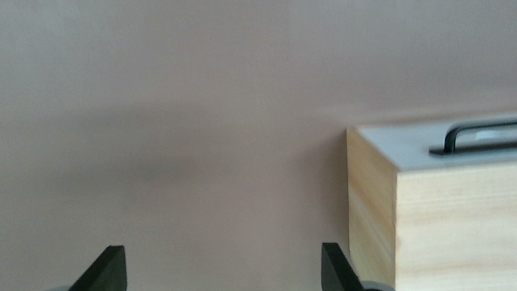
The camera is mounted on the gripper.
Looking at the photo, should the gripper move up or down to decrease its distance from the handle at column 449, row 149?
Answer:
up
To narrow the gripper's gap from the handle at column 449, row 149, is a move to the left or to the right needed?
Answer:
right
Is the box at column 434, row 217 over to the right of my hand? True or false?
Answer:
true
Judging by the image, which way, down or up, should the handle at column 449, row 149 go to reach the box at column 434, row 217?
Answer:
down
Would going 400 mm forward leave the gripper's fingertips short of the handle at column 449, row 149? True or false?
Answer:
false
